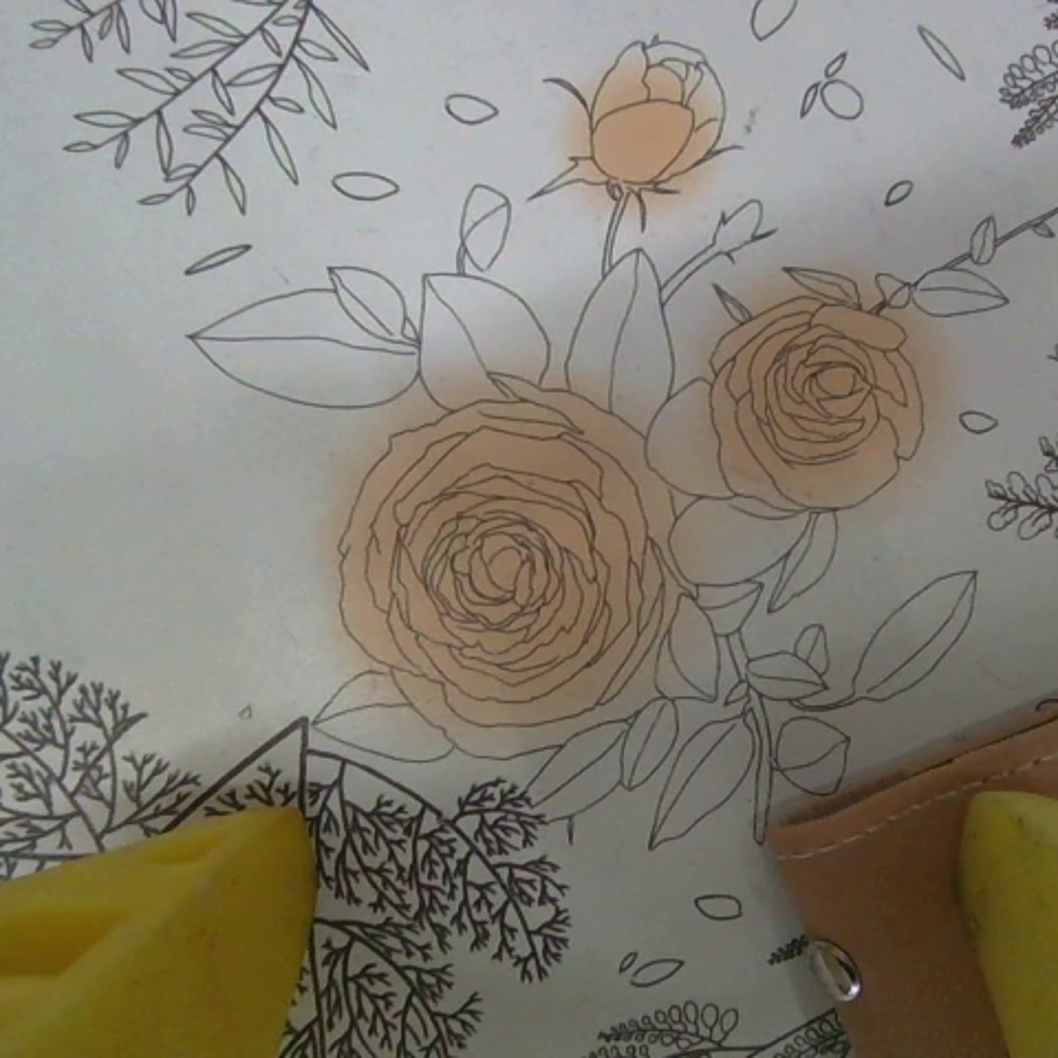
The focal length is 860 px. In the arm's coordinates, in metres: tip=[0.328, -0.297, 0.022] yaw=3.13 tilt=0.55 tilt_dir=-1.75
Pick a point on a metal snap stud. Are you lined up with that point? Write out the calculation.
Metal snap stud: pixel (838, 970)
Spot straight below the gripper: (633, 831)
Offset right in the image ≈ 0.023 m
Offset up in the image ≈ -0.016 m
Image right, in the arm's axes = (cos(yaw), sin(yaw)) = (cos(3.13), sin(3.13)) = (-1.000, 0.012)
Image up, in the arm's axes = (-sin(yaw), cos(yaw)) = (-0.012, -1.000)
Move = offset right × image right + offset up × image up = 0.023 × (-1.000, 0.012) + (-0.016) × (-0.012, -1.000) = (-0.023, 0.016) m
New position = tip + move = (0.328, -0.297) + (-0.023, 0.016) = (0.305, -0.281) m
Distance to move = √((-0.023)² + 0.016²) = 0.028 m
Lined up (within 0.02 m)? 0.028 ≥ 0.02, so no
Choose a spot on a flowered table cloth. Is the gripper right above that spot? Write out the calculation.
Flowered table cloth: pixel (530, 439)
Spot straight below the gripper: (633, 831)
Offset right in the image ≈ -0.012 m
Offset up in the image ≈ 0.046 m
Image right, in the arm's axes = (cos(yaw), sin(yaw)) = (cos(3.13), sin(3.13)) = (-1.000, 0.012)
Image up, in the arm's axes = (-sin(yaw), cos(yaw)) = (-0.012, -1.000)
Move = offset right × image right + offset up × image up = -0.012 × (-1.000, 0.012) + 0.046 × (-0.012, -1.000) = (0.011, -0.046) m
New position = tip + move = (0.328, -0.297) + (0.011, -0.046) = (0.339, -0.343) m
Distance to move = √(0.011² + (-0.046)²) = 0.047 m
Lined up (within 0.02 m)? 0.047 ≥ 0.02, so no
